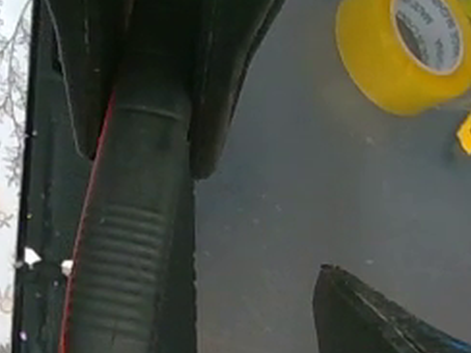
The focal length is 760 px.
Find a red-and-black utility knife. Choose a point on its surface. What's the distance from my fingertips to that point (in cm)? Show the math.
Where the fingertips would meet: pixel (151, 281), depth ≈ 14.9 cm
Red-and-black utility knife: pixel (141, 168), depth ≈ 14.2 cm
Ahead = object depth - fingertip depth = 14.2 - 14.9 = -0.7 cm
Right of the fingertips ≈ -0.2 cm
Down from the fingertips ≈ -2.2 cm
Distance = √(ahead² + right² + down²) = √((-0.7)² + (-0.2)² + (-2.2)²) = 2.3 cm
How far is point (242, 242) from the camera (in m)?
0.534
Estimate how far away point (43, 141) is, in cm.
47.8
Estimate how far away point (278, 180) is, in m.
0.567
